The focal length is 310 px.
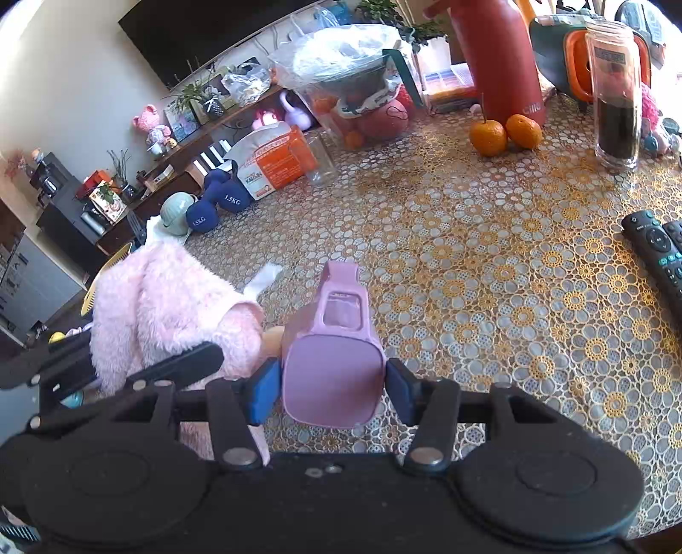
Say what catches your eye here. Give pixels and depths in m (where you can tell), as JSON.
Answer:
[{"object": "cloth", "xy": [170, 307], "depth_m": 0.133}, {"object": "gold lace cover", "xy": [511, 264]}]

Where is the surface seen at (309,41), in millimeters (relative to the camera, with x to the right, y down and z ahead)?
(-36, -357, 352)

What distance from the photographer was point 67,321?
7.808ft

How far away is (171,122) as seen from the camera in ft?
5.600

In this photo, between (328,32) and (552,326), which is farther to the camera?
(328,32)

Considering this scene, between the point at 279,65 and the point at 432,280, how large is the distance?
0.403 m

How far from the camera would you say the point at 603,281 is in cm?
19.6

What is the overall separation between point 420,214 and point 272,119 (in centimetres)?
156.5

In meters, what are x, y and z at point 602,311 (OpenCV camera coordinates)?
(0.212, 0.017, 0.184)

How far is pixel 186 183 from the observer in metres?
1.778

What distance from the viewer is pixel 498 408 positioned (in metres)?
0.074

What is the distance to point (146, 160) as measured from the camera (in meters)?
1.907

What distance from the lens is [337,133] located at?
510mm

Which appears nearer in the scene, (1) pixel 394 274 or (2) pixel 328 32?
(1) pixel 394 274

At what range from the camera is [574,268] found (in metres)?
0.217

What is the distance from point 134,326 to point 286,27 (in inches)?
77.88

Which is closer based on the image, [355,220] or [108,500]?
[108,500]

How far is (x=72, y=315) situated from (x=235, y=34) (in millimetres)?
2950
